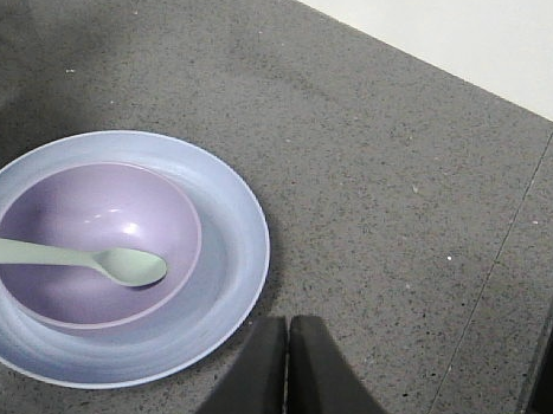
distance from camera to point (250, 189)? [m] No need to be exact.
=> 0.46 m
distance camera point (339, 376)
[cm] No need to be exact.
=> 9 cm
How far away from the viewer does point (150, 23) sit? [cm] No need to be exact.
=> 63 cm
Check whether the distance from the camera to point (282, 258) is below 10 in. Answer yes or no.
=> no
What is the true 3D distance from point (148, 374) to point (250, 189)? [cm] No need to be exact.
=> 16 cm
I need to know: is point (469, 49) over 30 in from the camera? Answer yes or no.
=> no
